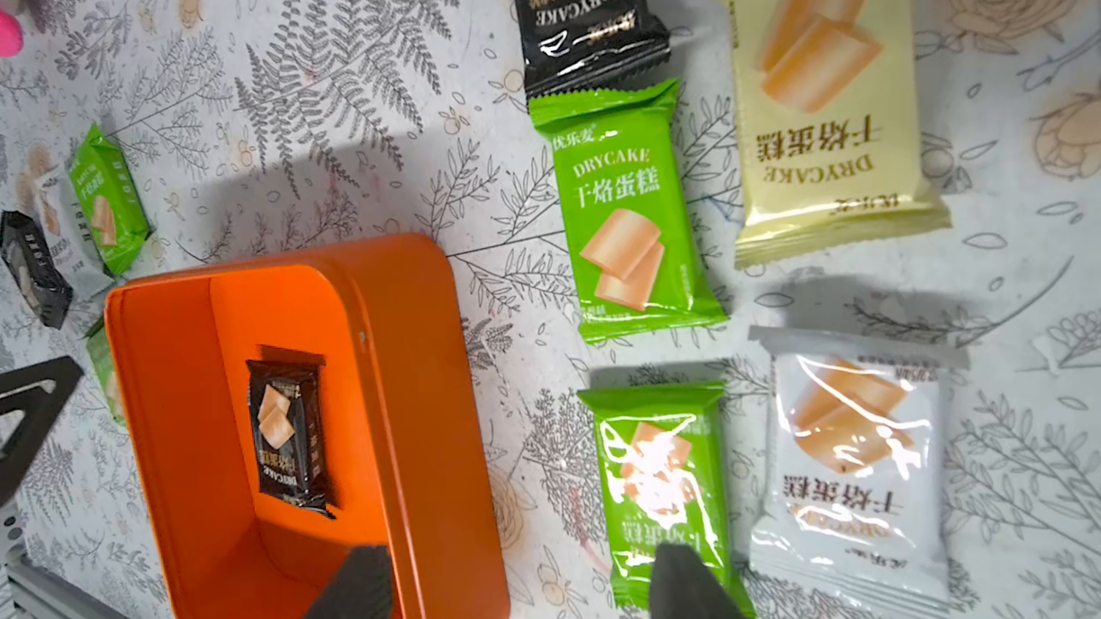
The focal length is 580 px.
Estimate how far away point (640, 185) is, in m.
0.185
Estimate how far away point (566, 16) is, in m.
0.185
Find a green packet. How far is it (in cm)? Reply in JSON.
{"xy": [633, 254], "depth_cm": 19.1}
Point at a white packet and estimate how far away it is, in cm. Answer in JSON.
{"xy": [849, 535], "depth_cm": 17.1}
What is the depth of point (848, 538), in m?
0.172
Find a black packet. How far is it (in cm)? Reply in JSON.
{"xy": [593, 37], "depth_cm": 18.3}
